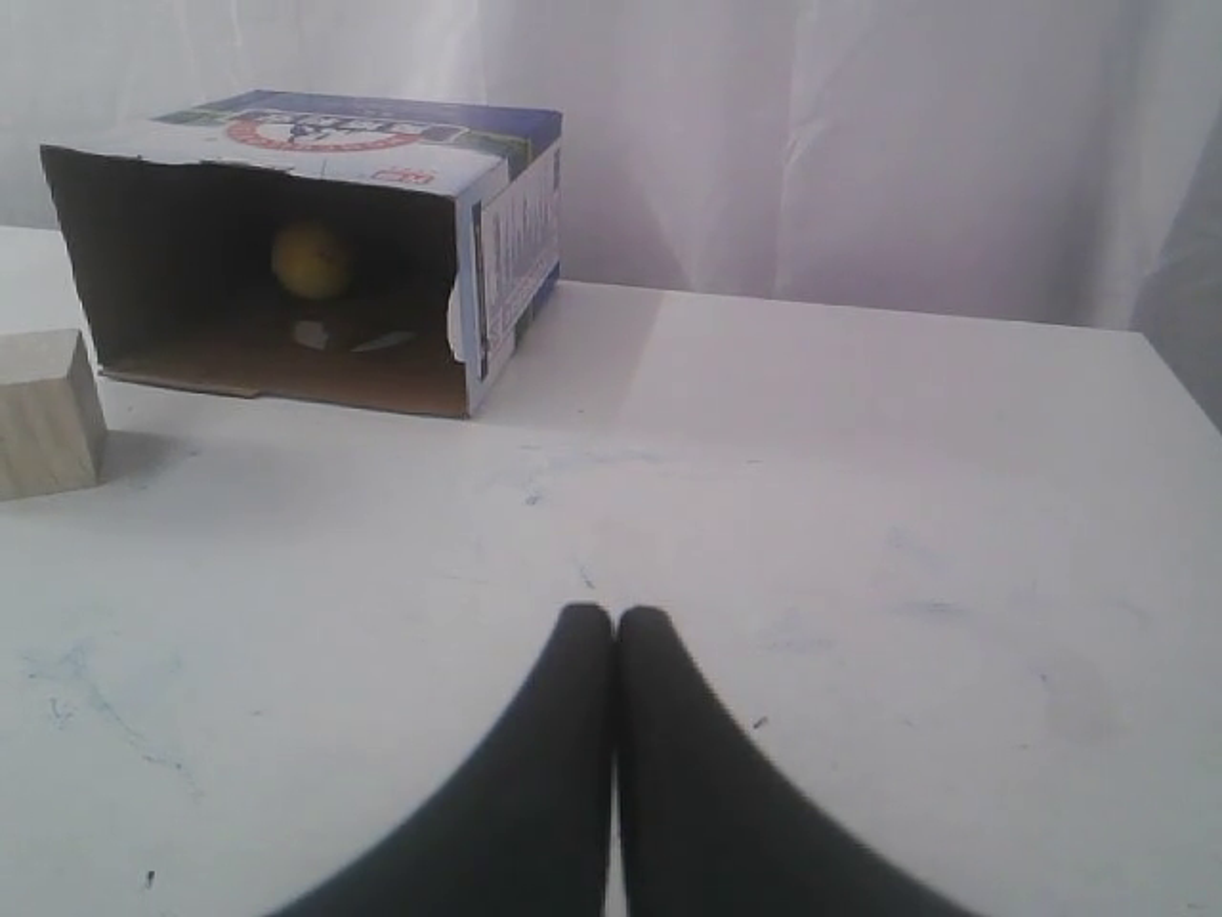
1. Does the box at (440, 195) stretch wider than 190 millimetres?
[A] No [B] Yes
B
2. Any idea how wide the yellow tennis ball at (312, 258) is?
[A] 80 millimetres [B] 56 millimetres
B
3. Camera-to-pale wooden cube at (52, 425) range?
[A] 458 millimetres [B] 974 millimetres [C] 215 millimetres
A
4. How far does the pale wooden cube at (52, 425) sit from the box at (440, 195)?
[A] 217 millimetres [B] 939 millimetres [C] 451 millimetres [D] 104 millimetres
A
